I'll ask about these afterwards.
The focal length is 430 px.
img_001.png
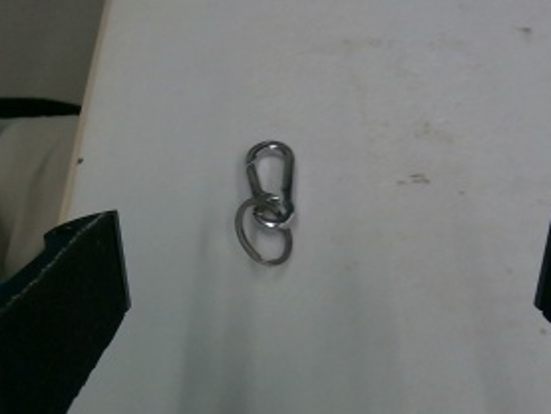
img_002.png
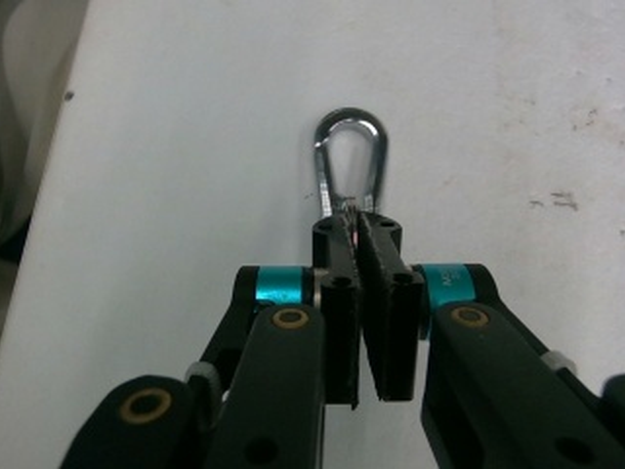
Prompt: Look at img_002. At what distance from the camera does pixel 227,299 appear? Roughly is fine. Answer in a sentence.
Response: That's 12 cm.

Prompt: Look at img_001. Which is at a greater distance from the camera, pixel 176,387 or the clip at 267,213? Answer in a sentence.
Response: The clip at 267,213 is more distant.

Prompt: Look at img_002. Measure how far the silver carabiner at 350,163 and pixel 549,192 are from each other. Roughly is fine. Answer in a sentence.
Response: I'd say 7 cm.

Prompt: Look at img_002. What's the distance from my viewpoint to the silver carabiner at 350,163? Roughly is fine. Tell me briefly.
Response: 14 cm.

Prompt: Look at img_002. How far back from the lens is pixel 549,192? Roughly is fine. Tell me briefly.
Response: Maybe 14 cm.

